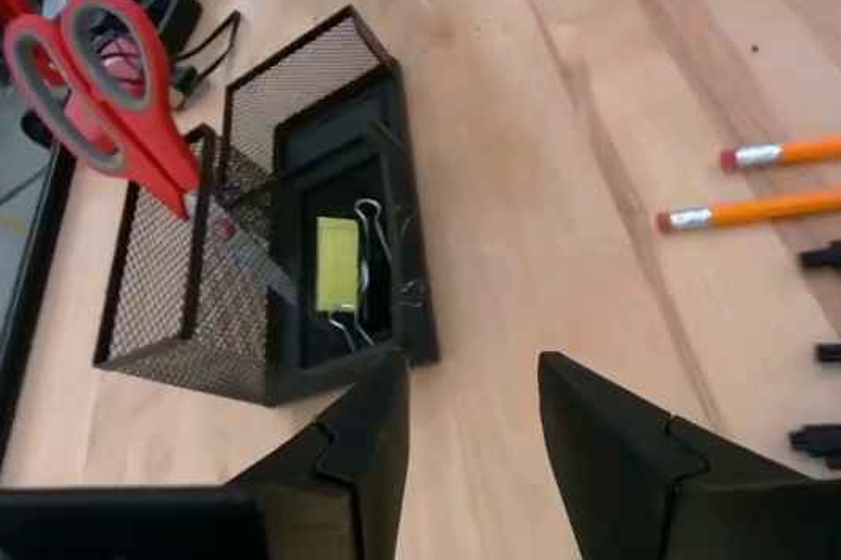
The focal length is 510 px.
Q: How far is the small yellow-green eraser from the closed-fingertip point along each camera axis (x right, y down, z forward)? Report x, y, z in cm, measured from the fingertips.
A: (-5.2, -3.9, 15.3)
